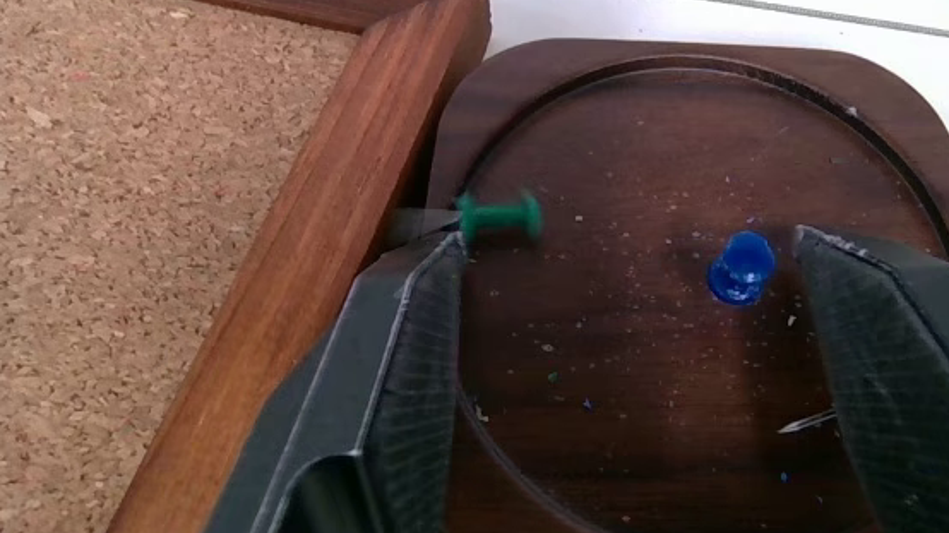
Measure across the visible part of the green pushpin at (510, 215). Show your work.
True span ≈ 1.4 cm
Edges: (459, 221), (541, 212)
Apparent span = √((541 − 459)² + (221 − 212)²) = 82 px
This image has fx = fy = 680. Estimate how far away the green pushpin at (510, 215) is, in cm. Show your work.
Depth = focal length × true span / apparent span = 680 × 1.4 / 82 = 11.6 cm
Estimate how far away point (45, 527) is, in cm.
9.0
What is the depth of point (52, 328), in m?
0.103
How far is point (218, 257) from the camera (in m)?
0.109
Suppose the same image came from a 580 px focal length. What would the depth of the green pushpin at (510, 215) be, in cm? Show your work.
Depth = focal length × true span / apparent span = 580 × 1.4 / 82 = 9.9 cm
